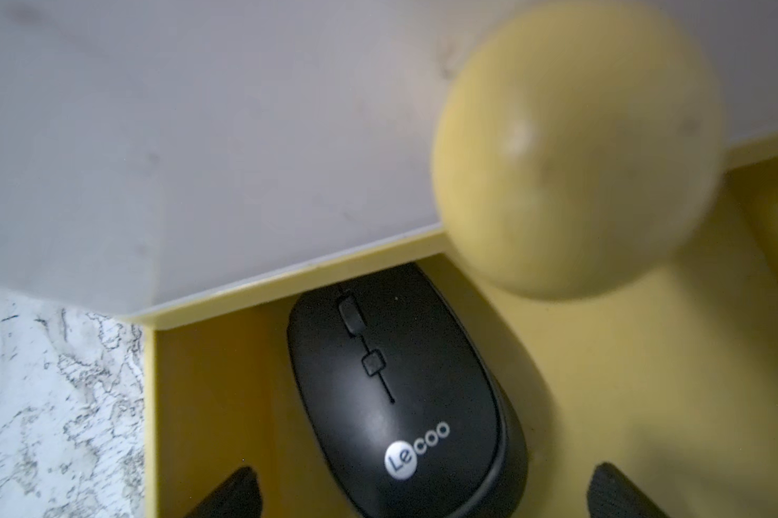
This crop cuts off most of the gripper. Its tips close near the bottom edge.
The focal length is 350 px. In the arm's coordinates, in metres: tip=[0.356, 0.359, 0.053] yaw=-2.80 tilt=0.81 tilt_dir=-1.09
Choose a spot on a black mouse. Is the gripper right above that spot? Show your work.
Black mouse: at (417, 429)
Spot straight below the gripper: (421, 491)
Offset right in the picture: about -0.002 m
Offset up in the picture: about 0.016 m
Picture right, in the arm's axes = (cos(yaw), sin(yaw)) = (cos(-2.80), sin(-2.80)) = (-0.942, -0.335)
Picture up, in the arm's axes = (-sin(yaw), cos(yaw)) = (0.335, -0.942)
Move = offset right * picture right + offset up * picture up = -0.002 * (-0.942, -0.335) + 0.016 * (0.335, -0.942) = (0.007, -0.014) m
Target = tip + move = (0.356, 0.359) + (0.007, -0.014) = (0.363, 0.345) m
Length of the move = sqrt(0.007^2 + (-0.014)^2) = 0.016 m
Lined up (within 0.02 m)? 0.016 < 0.02, so yes
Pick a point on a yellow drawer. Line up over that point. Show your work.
Yellow drawer: at (671, 376)
Spot straight below the gripper: (421, 491)
Offset right in the picture: about 0.084 m
Offset up in the picture: about 0.033 m
Picture right, in the arm's axes = (cos(yaw), sin(yaw)) = (cos(-2.80), sin(-2.80)) = (-0.942, -0.335)
Picture up, in the arm's axes = (-sin(yaw), cos(yaw)) = (0.335, -0.942)
Move = offset right * picture right + offset up * picture up = 0.084 * (-0.942, -0.335) + 0.033 * (0.335, -0.942) = (-0.068, -0.059) m
Target = tip + move = (0.356, 0.359) + (-0.068, -0.059) = (0.288, 0.300) m
Length of the move = sqrt((-0.068)^2 + (-0.059)^2) = 0.090 m
Already lined up (within 0.02 m)? 0.090 >= 0.02, so no
